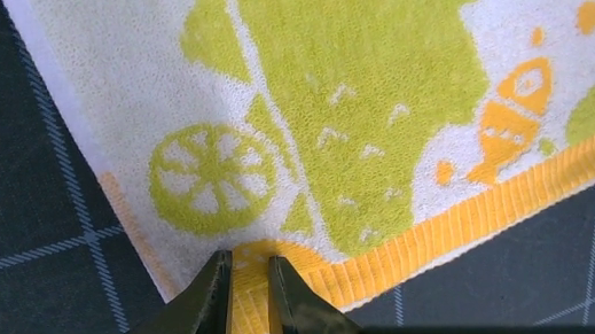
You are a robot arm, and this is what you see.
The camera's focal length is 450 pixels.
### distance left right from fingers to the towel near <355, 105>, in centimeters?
Roughly 3.5cm to the right for the towel near <355, 105>.

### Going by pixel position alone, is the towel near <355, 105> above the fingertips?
Yes.

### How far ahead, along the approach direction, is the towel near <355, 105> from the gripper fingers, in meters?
0.037m forward.

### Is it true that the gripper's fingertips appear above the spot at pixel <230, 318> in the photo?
Yes.

